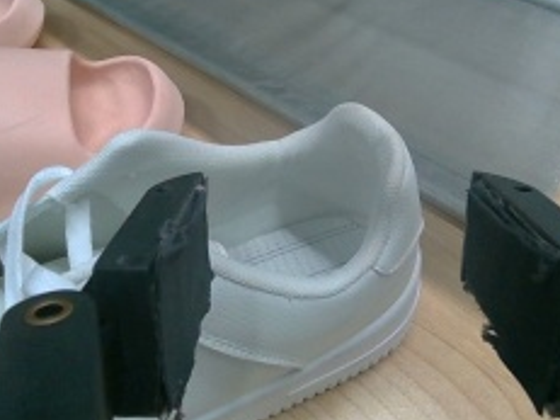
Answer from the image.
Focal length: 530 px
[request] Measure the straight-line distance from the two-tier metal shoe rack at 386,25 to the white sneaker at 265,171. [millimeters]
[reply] 246 millimeters
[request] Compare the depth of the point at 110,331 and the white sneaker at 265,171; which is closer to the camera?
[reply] The point at 110,331
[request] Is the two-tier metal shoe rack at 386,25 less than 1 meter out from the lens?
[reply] Yes
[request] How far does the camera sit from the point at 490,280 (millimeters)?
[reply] 90 millimeters
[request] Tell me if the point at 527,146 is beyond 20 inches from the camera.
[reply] No
